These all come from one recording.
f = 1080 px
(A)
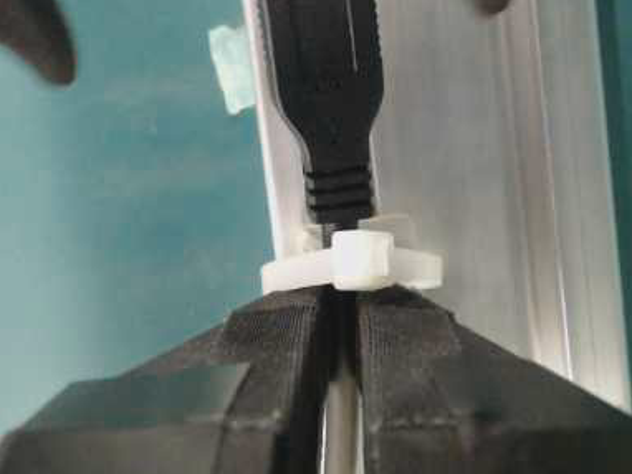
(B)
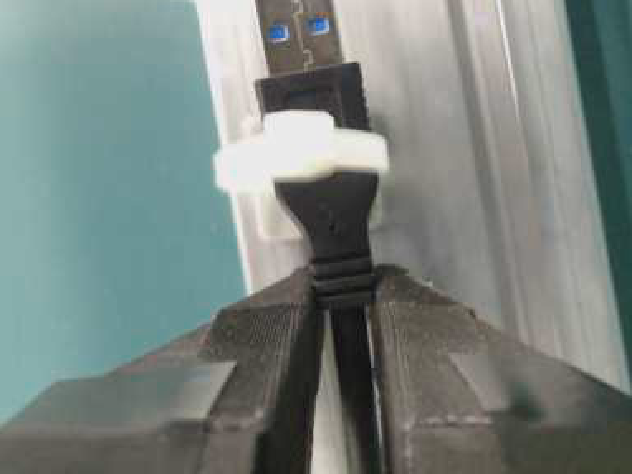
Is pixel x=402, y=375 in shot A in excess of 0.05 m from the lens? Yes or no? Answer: Yes
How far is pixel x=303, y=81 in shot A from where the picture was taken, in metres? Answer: 0.15 m from the camera.
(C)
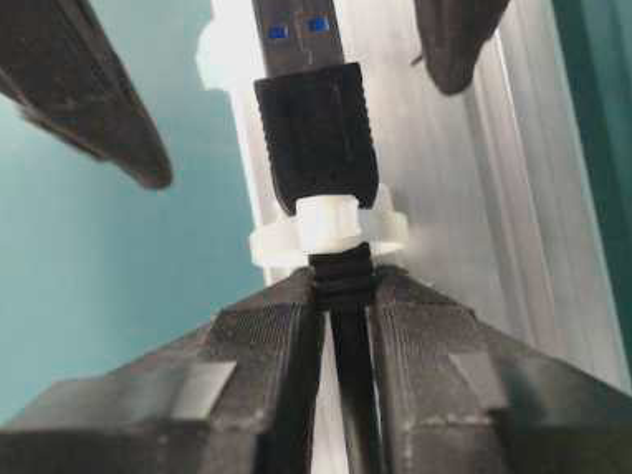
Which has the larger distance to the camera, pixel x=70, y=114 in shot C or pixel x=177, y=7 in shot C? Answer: Pixel x=177, y=7 in shot C.
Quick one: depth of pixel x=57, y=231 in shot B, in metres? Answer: It's 0.21 m away.
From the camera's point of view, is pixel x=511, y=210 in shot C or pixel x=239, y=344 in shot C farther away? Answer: Pixel x=511, y=210 in shot C sits farther back.
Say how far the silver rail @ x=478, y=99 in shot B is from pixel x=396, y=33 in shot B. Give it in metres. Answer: Somewhere around 0.02 m.
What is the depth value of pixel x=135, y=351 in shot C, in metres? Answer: It's about 0.22 m away.
